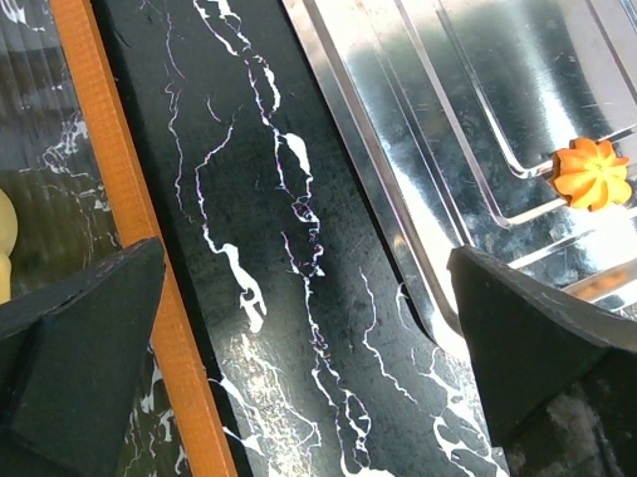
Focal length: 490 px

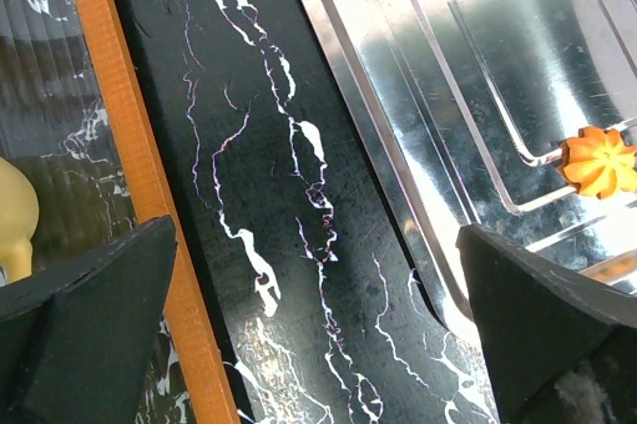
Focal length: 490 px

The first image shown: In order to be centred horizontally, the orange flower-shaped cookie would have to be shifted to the left.
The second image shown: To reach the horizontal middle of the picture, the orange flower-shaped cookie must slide left.
